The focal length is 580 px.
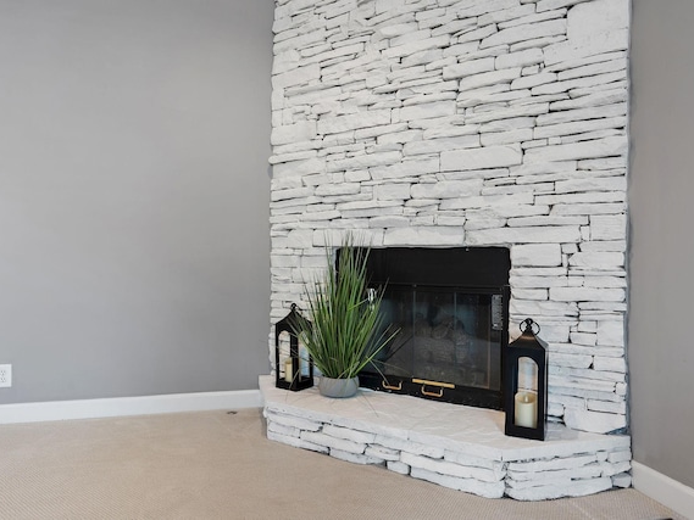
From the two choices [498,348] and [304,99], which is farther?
[304,99]

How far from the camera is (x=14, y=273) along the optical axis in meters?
3.08

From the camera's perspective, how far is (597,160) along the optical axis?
2349 mm

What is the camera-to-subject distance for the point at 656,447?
7.02ft

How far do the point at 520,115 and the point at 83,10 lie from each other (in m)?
2.39

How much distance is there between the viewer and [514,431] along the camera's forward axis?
226 centimetres

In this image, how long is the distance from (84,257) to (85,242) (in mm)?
80

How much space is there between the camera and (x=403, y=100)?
2.89 m

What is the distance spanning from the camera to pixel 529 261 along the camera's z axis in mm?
2503

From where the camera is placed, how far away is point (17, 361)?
10.1ft

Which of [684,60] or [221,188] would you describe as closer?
[684,60]

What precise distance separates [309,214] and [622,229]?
5.32 feet

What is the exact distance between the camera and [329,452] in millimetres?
2617

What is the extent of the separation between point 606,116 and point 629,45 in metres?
0.28

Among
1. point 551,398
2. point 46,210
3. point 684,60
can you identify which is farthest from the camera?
point 46,210

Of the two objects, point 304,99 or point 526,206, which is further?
point 304,99

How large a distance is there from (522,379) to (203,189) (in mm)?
2042

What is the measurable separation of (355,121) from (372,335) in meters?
1.14

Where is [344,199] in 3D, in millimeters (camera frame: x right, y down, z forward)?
(-13, -326, 3102)

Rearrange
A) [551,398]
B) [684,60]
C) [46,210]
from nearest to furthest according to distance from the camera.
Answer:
1. [684,60]
2. [551,398]
3. [46,210]

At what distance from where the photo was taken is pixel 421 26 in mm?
2838

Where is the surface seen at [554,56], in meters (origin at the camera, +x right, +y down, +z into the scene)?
(0.88, -0.86, 2.44)

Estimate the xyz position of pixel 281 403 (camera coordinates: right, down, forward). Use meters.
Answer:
(-0.31, 0.69, 2.77)
